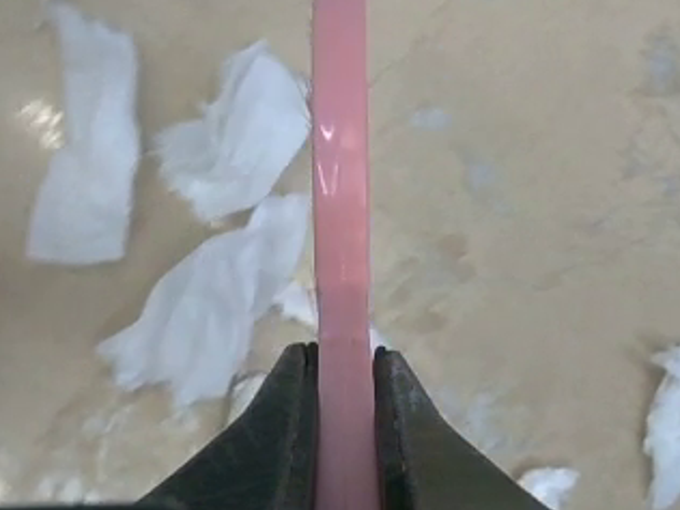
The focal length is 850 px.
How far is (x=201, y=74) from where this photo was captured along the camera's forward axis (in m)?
0.37

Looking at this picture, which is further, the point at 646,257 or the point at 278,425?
the point at 646,257

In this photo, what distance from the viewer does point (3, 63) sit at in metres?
0.34

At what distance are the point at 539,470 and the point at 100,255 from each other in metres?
0.24

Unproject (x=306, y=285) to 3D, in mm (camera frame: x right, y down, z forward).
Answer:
(-15, 14, 382)

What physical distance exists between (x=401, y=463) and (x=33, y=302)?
0.942ft

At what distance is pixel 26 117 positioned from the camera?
0.34 meters

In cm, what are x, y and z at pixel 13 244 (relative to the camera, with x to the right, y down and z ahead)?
(-13.2, -0.4, 34.5)

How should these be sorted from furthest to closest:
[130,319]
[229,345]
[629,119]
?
[629,119] → [130,319] → [229,345]

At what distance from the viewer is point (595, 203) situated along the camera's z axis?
0.43m

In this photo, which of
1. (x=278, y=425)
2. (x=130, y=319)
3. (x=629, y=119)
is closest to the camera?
(x=278, y=425)

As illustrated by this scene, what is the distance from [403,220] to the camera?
0.40m

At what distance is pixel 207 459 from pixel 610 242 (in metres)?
0.38

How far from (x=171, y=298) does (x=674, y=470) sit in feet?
0.93

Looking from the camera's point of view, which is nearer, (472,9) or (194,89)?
(194,89)

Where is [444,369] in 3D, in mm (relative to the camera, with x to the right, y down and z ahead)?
(51, 55, 410)

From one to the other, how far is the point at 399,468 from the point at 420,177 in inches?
12.40

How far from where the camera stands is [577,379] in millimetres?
434

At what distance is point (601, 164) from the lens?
0.43 metres

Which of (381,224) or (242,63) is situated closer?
(242,63)

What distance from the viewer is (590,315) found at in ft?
1.43

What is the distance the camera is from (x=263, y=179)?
370 millimetres

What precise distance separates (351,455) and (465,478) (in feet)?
0.07
